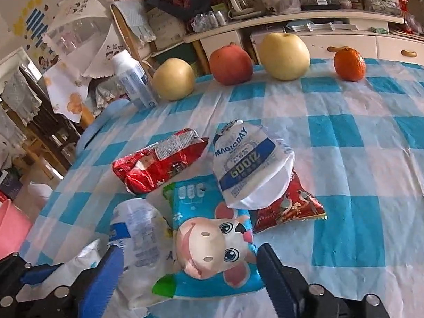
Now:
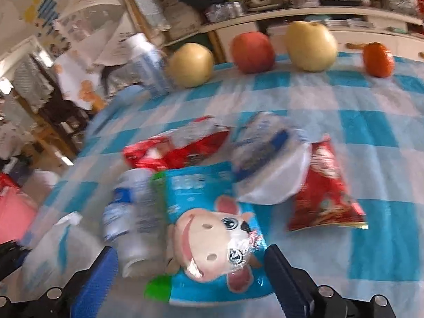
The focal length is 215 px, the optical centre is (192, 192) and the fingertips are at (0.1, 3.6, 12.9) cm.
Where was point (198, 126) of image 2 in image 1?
[178, 139]
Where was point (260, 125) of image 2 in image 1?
[238, 135]
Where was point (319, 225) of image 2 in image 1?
[283, 222]
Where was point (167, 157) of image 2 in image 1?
[151, 168]
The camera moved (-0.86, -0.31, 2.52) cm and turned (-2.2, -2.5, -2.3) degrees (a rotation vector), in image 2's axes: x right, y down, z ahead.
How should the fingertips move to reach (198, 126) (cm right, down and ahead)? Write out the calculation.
Match in image 1: (178, 139)
Lens distortion: small
With the camera's turn undone = (178, 139) rotated by (2.2, 2.5, 2.3) degrees = (190, 130)
Shift in x = 190 − 198 = -8 px, too small to triangulate
Estimated depth ≈ 20.0 cm
Right of the camera ≈ 0.6 cm
Down from the camera ≈ -6.3 cm
From the fingertips = (right, down, depth) − fingertips = (0.6, -6.3, 20.0) − (0.1, 3.6, 12.9) = (0.5, -9.9, 7.1) cm
Is that point where the fingertips would close? no
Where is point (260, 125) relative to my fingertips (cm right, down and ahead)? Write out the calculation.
Match in image 1: (238, 135)
Lens distortion: too large to triangulate
Estimated depth ≈ 14.5 cm
Right of the camera ≈ 5.0 cm
Down from the camera ≈ -4.9 cm
From the fingertips = (right, down, depth) − fingertips = (5.0, -4.9, 14.5) − (0.1, 3.6, 12.9) = (4.9, -8.5, 1.6) cm
Is that point where the fingertips would close? no
